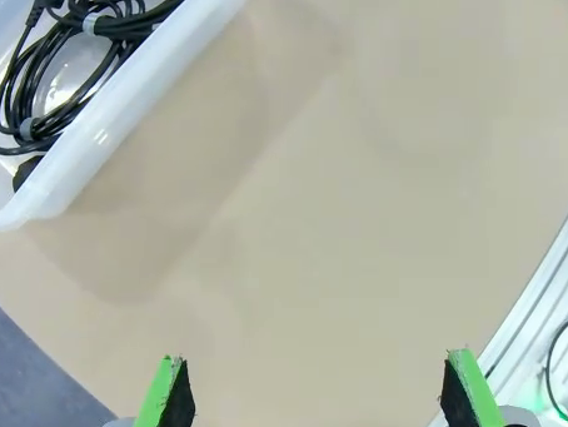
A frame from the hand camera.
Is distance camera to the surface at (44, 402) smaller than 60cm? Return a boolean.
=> false
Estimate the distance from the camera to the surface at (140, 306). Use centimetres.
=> I'd estimate 38.1cm.
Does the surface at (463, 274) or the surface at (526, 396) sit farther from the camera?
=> The surface at (526, 396), I'd say.
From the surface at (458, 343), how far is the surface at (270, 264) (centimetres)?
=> Estimated: 19.0cm.
